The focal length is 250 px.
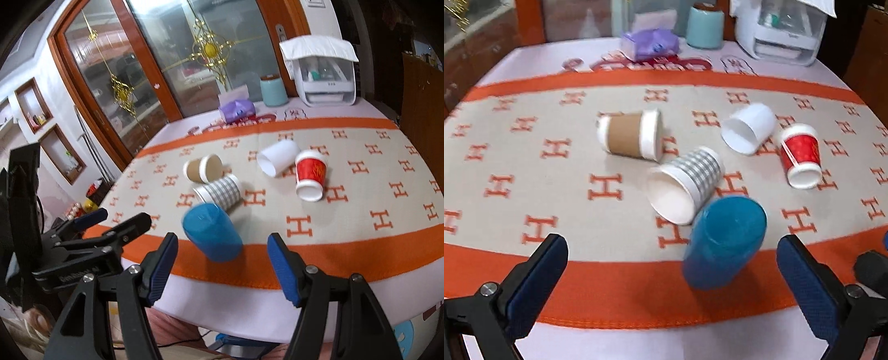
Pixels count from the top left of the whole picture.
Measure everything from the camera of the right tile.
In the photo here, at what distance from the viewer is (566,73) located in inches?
21.42

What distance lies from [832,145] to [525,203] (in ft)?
1.809

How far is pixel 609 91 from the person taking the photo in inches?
19.26

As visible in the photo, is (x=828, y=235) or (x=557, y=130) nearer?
(x=828, y=235)

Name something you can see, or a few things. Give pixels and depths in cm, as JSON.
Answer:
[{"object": "tissue pack", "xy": [648, 44], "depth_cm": 57.0}, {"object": "teal canister", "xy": [705, 25], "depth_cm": 61.0}, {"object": "blue plastic cup", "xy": [723, 241], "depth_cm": 18.5}, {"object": "white appliance", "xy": [780, 17], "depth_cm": 55.4}]

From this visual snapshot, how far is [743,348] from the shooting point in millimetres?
210

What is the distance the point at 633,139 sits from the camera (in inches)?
13.02

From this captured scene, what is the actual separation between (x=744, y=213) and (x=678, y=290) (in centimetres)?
11.8

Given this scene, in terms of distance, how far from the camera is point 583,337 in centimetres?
21.0

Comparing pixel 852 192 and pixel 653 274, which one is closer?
pixel 653 274

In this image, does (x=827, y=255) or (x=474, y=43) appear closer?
(x=827, y=255)

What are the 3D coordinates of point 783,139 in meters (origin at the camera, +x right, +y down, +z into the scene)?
(0.184, -0.061, 0.356)

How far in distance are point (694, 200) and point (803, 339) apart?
8.37 inches

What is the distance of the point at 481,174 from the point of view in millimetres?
335

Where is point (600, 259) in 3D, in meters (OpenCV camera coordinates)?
(-0.075, 0.092, 0.270)

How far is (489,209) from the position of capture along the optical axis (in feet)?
0.972

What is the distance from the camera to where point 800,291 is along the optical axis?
8.4 centimetres

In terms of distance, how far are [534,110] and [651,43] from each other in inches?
13.27
